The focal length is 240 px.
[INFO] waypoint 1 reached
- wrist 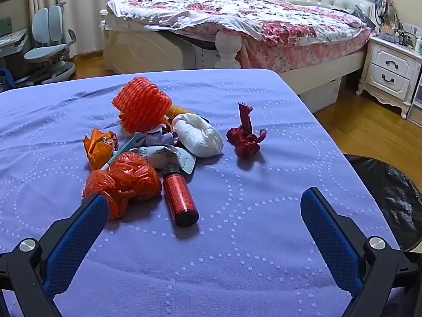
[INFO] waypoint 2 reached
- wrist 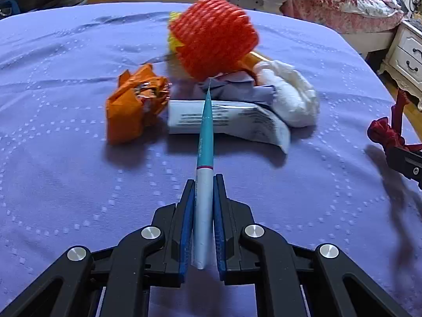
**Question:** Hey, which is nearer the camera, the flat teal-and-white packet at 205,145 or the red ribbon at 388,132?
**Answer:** the flat teal-and-white packet

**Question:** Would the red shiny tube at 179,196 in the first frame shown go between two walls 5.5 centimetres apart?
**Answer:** yes

